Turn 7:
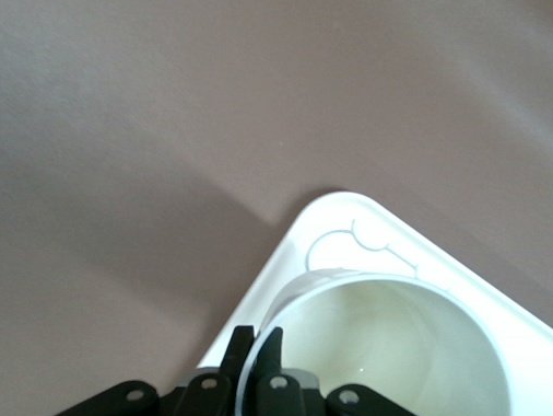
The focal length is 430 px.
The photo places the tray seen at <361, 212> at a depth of 10.0 in.
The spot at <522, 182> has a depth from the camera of 10.8 in.
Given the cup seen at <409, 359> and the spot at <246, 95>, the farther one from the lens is the spot at <246, 95>.
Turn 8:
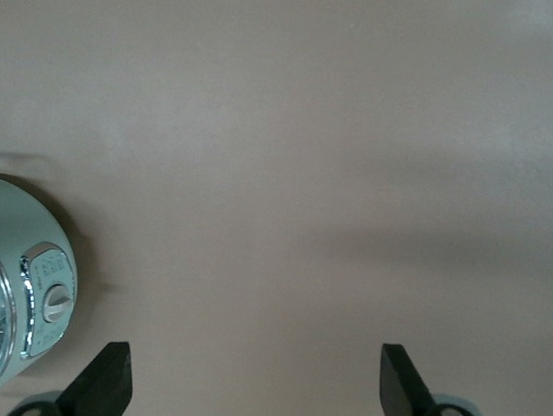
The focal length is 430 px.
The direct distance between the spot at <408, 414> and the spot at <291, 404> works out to 18.9 in.
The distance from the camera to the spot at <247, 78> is 19.5 in.
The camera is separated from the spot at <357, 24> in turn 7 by 10.3 in.
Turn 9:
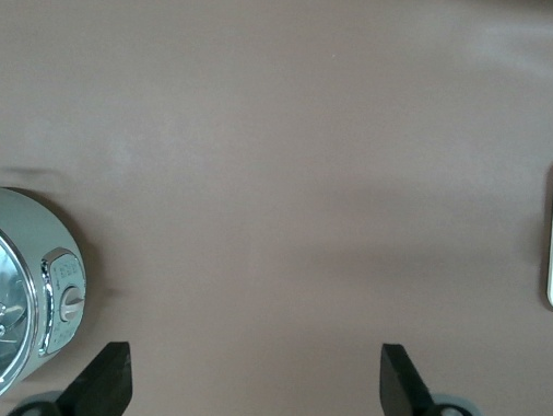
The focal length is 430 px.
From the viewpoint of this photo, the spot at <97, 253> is 22.7 in away.
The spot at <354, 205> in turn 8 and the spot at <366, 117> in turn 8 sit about 4.1 in from each other.
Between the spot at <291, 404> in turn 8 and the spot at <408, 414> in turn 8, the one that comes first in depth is the spot at <408, 414> in turn 8.
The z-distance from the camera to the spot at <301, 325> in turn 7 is 7.8 in.
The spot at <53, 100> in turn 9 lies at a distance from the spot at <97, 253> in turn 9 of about 8.3 in.
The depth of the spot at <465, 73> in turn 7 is 10.6 in.
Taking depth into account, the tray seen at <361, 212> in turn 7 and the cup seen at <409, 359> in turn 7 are 3.9 in apart.
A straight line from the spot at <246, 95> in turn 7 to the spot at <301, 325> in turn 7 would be 5.4 in long.
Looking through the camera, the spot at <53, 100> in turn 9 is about 22.0 in away.
